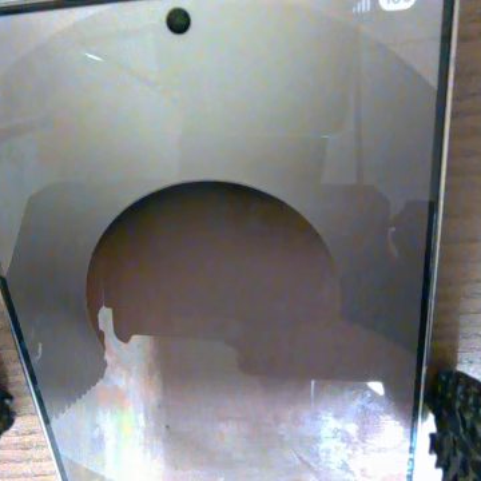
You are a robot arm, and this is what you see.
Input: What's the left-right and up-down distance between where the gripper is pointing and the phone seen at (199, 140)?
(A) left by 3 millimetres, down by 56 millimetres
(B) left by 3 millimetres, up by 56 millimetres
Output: B
